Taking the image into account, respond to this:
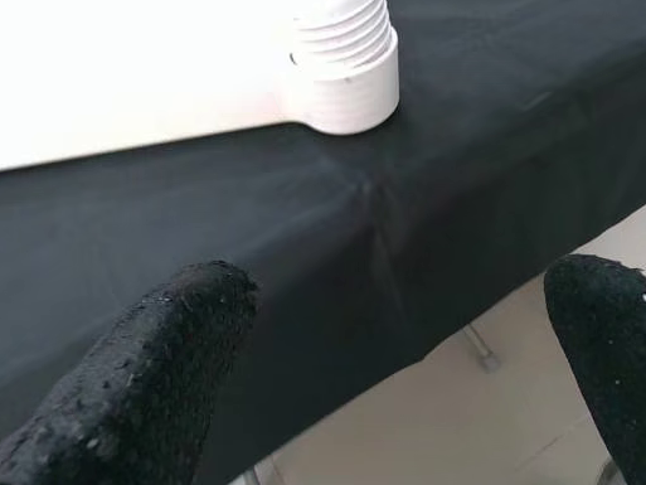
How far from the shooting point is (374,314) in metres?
0.294

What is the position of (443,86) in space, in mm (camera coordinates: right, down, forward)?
(76, -97, 311)

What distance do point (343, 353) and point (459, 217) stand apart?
10.3 centimetres

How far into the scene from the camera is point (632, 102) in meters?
0.297

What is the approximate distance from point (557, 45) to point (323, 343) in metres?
0.236

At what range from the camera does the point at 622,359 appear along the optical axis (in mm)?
75

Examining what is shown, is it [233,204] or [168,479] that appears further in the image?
[233,204]

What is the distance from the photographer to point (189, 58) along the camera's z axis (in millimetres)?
285

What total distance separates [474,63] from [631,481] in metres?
0.292

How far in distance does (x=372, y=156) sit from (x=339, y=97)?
3.8 cm

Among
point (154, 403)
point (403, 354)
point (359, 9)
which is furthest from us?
point (403, 354)

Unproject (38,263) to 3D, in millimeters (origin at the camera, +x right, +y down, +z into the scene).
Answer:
(-159, 12, 297)

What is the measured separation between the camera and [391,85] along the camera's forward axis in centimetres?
27.7

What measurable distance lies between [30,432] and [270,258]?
208 mm

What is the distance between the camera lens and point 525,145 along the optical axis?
0.286 metres

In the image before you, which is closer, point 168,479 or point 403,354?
point 168,479

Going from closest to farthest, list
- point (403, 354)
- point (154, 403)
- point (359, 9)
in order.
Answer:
point (154, 403)
point (359, 9)
point (403, 354)

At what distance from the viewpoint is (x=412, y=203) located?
0.906 feet

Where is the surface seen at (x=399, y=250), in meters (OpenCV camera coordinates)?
(0.043, 0.004, 0.283)

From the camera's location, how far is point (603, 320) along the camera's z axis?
81mm

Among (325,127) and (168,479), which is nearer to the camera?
(168,479)

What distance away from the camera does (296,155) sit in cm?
30.5

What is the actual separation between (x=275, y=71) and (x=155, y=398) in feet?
0.804
